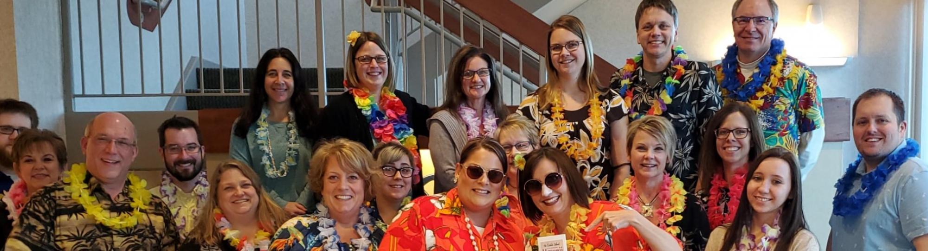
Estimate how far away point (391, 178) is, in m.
2.699
